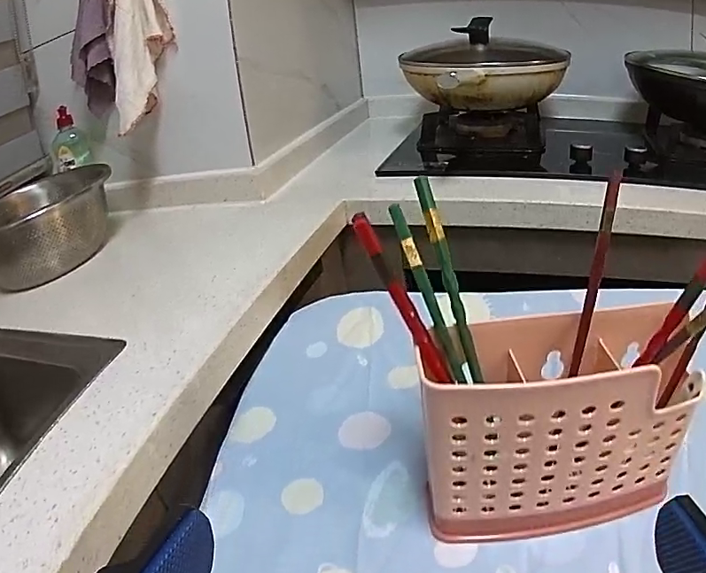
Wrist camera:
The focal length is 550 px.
Input: Find the real distance, not the image one, between the spot at (431,135) and the spot at (629,204). Roughly is fine. Reply in plain English.
Output: Measured point to point, the spot at (431,135) and the spot at (629,204) are 16 in apart.
Input: What's nearer the camera in this picture, the spot at (338,197) or the spot at (431,135)? Reply in plain English.
Output: In this photo, of the spot at (338,197) and the spot at (431,135), the one closer to the camera is the spot at (338,197).
Input: How far does the spot at (376,47) sit from the spot at (113,256)? Roughly is fine. Reply in plain English.
Output: The Euclidean distance from the spot at (113,256) to the spot at (376,47) measures 33 in.
Input: Estimate the camera's range to the spot at (629,204). Roughly is fine. Reply in plain English.
Output: The camera's distance to the spot at (629,204) comes out to 27 in.
Input: which one is more distant the spot at (575,413) or the spot at (376,47)
Reply in plain English.
Output: Seen from the camera, of the spot at (575,413) and the spot at (376,47) the further one is the spot at (376,47).
